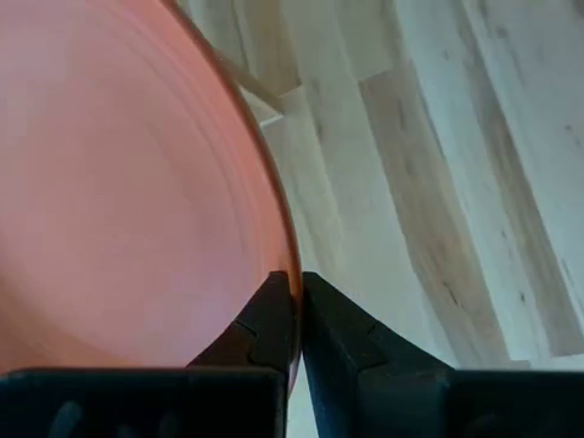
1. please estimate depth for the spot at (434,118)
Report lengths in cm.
30.4 cm.
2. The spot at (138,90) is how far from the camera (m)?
0.112 m.
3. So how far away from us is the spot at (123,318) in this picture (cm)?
14.4 cm.
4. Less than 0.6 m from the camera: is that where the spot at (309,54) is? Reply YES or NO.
YES.
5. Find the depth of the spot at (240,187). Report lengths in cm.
10.8 cm.
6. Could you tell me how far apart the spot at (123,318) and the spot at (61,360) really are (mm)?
41 mm.
